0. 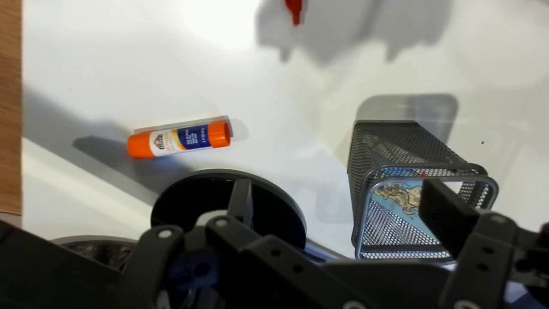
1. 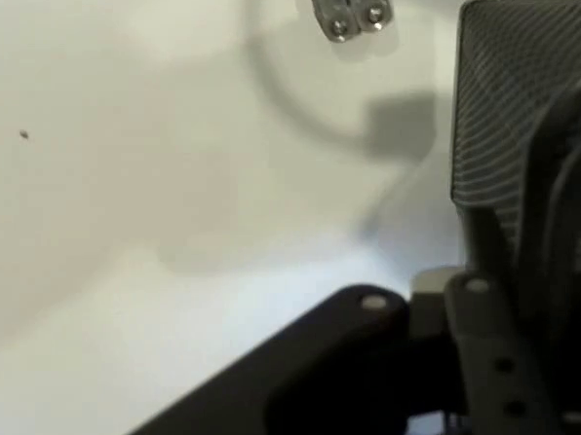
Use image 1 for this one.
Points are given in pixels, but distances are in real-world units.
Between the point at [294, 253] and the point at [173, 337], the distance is 80 millimetres.
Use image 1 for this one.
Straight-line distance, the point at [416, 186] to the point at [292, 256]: 74 millimetres.
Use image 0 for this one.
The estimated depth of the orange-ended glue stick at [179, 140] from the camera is 318 millimetres.
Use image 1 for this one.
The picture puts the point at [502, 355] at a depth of 99 millimetres.
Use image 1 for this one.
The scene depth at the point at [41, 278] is 373 millimetres.
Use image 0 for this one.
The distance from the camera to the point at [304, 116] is 334 millimetres.
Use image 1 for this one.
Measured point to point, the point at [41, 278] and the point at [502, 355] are 313 millimetres apart.
